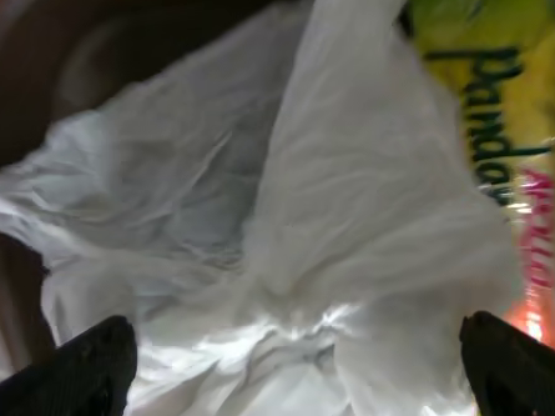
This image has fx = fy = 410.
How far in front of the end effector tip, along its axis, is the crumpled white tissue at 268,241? Around 0.9 centimetres
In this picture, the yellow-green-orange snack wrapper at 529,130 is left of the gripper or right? Right
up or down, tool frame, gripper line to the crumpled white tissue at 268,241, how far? Up 2.0 centimetres
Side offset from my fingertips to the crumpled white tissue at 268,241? Left 0.5 centimetres
